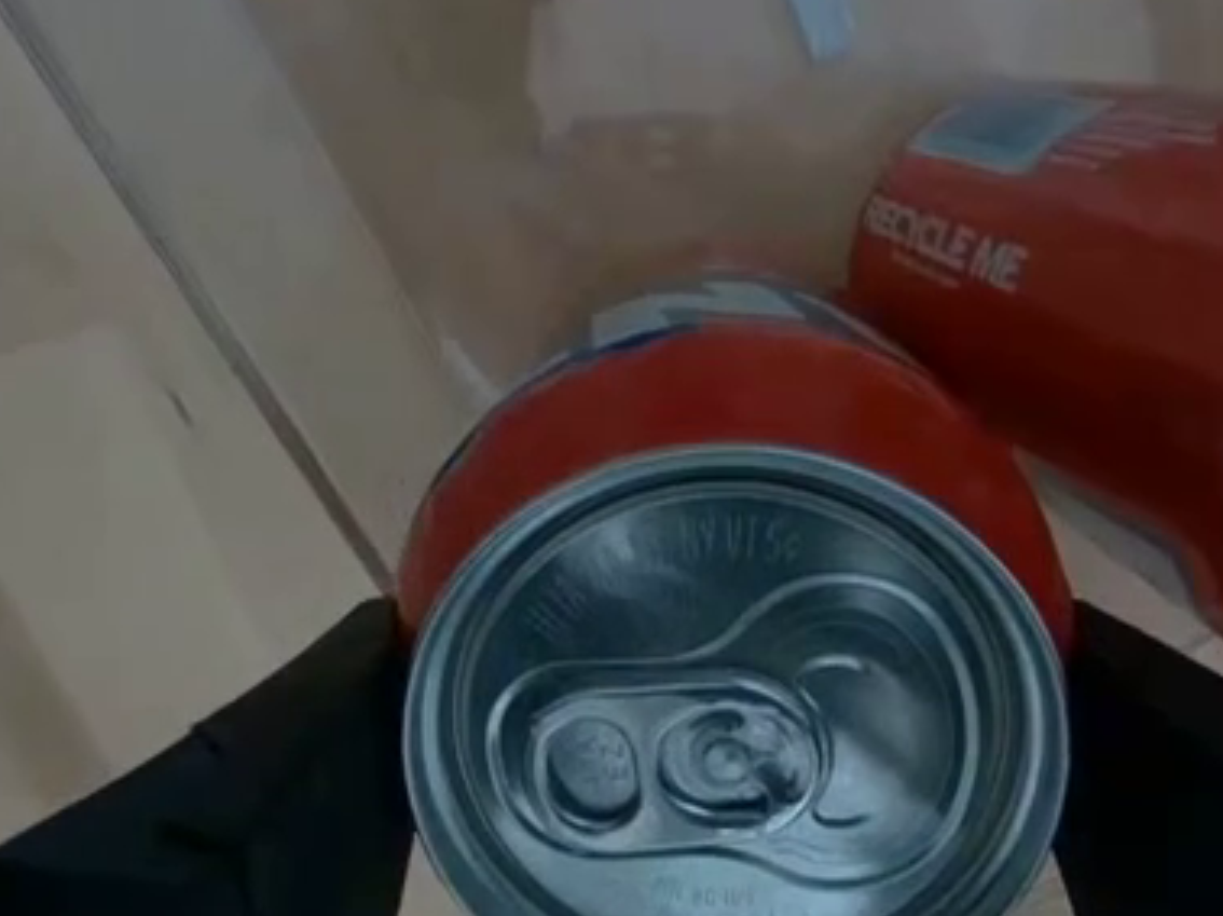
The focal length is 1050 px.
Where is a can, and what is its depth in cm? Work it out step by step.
Position in the image: (732, 587)
Opposite edges: (415, 655), (1056, 655)
Span in pixels = 1056 − 415 = 641 px
Actual span ≈ 4.9 cm
Depth = focal length × actual span ÷ span in pixels = 1050 × 4.9 ÷ 641 = 8.0 cm
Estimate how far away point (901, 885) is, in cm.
8.4
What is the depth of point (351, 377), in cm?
20.0
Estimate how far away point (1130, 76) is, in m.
0.203
